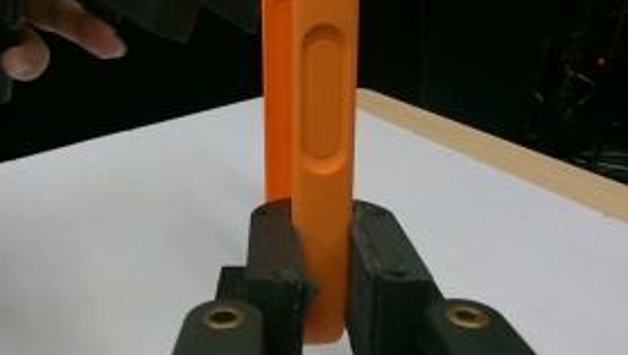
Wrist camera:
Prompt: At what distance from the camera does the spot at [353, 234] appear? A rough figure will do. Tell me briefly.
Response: The camera is separated from the spot at [353, 234] by 0.10 meters.

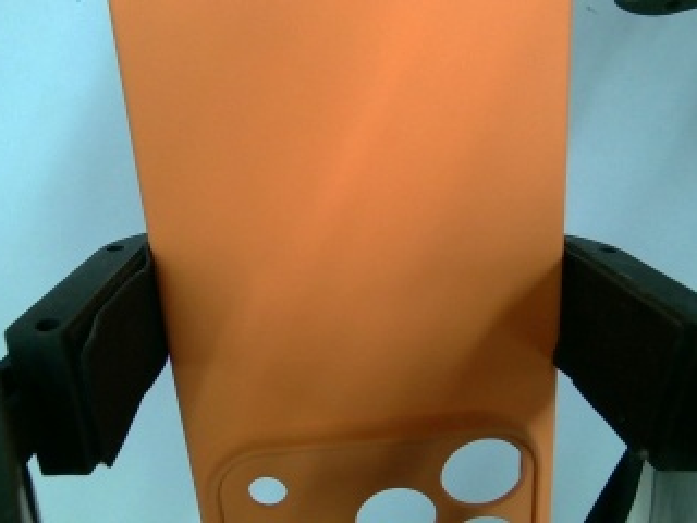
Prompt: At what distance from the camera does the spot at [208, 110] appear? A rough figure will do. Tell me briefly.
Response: The camera is separated from the spot at [208, 110] by 0.07 meters.

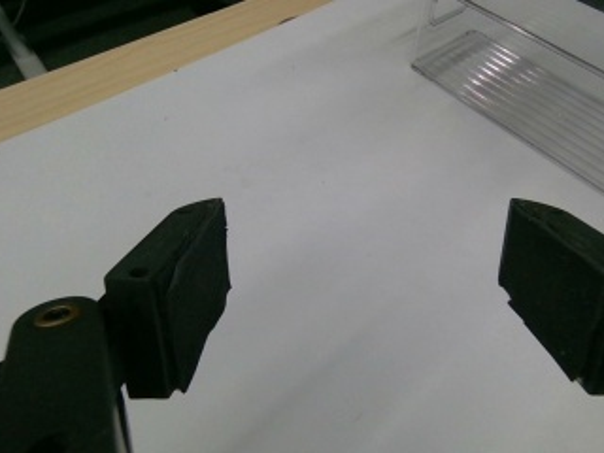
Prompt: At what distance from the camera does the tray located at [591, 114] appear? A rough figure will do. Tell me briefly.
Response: The camera is separated from the tray located at [591, 114] by 0.31 meters.

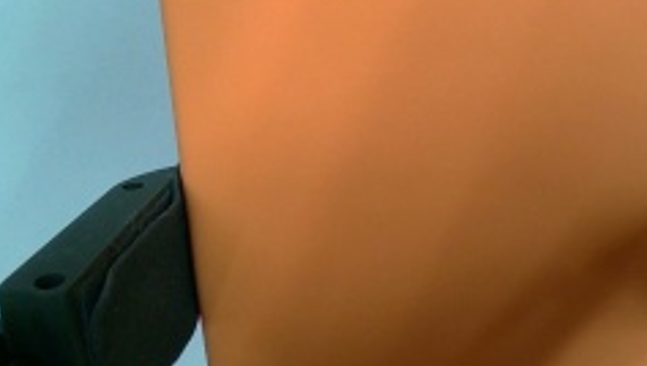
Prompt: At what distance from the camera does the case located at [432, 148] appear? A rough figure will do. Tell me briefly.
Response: The camera is separated from the case located at [432, 148] by 0.08 meters.

